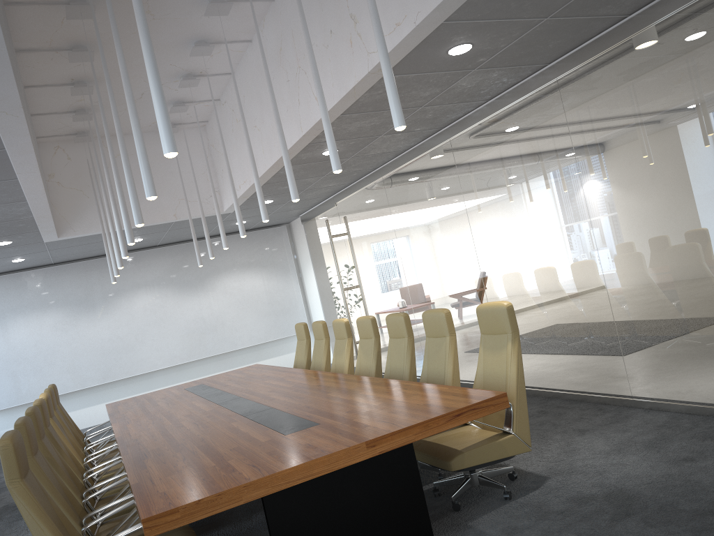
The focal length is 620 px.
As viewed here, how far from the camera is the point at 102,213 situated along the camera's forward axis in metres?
8.55

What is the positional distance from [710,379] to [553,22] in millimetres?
3279

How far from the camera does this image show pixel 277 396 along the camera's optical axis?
6069mm

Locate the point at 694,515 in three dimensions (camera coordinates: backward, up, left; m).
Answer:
(-3.70, -1.48, -2.02)

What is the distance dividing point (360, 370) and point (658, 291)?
3.33 m

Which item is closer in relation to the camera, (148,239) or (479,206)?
(479,206)

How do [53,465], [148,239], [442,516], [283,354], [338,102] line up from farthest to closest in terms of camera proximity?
[283,354] > [148,239] > [338,102] > [53,465] > [442,516]

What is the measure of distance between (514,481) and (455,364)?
1099mm

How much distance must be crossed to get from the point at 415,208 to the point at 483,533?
566 cm

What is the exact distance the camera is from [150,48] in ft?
10.1

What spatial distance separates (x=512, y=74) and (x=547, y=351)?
3.09m

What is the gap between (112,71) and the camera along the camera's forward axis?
757cm

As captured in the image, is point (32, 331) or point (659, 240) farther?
point (32, 331)

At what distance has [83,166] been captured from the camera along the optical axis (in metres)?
9.76

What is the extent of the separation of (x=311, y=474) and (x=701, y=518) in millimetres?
2321

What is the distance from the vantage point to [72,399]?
12191mm

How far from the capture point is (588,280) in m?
6.32

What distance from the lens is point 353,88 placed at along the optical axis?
550cm

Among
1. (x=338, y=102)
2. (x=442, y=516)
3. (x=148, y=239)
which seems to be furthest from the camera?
(x=148, y=239)

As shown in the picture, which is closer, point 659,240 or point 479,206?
point 659,240

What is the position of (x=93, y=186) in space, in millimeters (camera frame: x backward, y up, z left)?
(-9492, 1247, 4040)

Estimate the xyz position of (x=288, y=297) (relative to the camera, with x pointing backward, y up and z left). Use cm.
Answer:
(-1397, -67, 155)

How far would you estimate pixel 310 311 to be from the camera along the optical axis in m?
14.2
